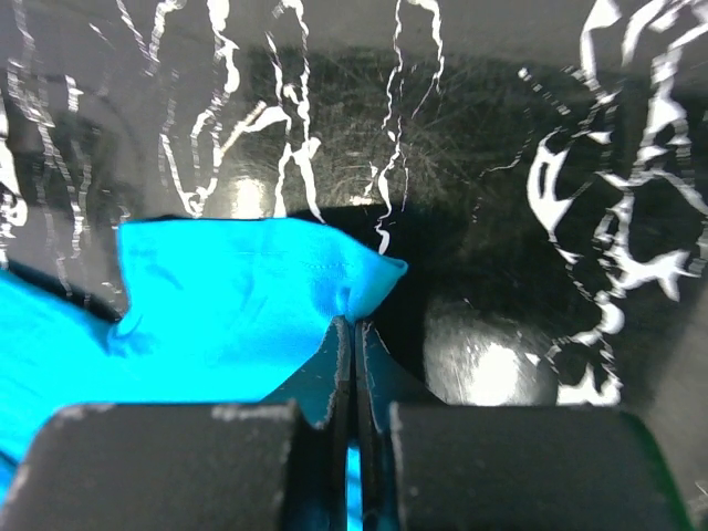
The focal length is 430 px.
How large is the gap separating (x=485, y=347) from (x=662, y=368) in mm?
54

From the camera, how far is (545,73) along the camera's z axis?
126 millimetres

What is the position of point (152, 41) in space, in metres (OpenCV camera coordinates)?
(-0.089, -0.099, 0.185)

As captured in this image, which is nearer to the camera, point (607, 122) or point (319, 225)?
point (607, 122)

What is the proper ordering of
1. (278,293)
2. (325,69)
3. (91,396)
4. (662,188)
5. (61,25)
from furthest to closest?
(91,396) > (61,25) > (278,293) > (325,69) > (662,188)

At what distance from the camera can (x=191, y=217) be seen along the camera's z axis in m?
0.202

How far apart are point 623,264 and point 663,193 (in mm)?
23

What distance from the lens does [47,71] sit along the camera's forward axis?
0.715 feet

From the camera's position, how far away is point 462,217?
0.486ft

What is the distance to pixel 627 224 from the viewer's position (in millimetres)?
128

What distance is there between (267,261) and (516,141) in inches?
4.07

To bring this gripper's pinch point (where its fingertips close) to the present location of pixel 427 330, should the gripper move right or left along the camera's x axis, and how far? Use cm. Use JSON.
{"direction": "right", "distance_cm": 2.8}

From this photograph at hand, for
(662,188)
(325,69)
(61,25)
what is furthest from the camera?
(61,25)

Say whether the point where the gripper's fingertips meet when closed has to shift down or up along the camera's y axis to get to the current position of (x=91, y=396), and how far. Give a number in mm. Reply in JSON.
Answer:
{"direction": "down", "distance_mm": 58}

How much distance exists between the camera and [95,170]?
0.223 meters

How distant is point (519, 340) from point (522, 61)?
3.55 inches

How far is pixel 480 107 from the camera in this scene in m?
0.136

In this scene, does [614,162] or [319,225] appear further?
[319,225]

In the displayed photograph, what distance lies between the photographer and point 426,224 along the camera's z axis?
0.506 feet

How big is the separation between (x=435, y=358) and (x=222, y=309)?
0.097 m

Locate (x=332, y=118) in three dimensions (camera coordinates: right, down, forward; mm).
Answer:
(-10, -56, 159)

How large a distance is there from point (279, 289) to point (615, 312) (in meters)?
0.120

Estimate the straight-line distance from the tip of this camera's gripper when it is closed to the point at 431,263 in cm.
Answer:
3.7

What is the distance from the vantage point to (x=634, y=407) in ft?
0.462

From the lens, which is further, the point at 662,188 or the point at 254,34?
the point at 254,34

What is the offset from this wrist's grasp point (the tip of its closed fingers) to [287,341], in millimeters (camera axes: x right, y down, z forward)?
(-28, 10, 31)

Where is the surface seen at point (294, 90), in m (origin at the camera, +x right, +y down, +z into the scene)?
(-0.024, -0.068, 0.162)
